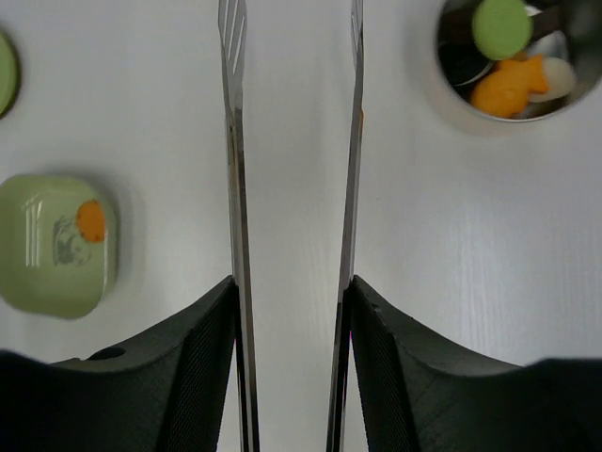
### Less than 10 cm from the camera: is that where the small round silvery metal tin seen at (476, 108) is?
no

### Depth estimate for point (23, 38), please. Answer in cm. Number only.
39.3

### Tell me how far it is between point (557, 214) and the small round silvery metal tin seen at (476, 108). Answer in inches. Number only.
4.5

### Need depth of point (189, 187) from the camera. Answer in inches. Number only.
14.3

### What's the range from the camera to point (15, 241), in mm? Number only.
396

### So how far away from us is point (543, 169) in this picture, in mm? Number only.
296

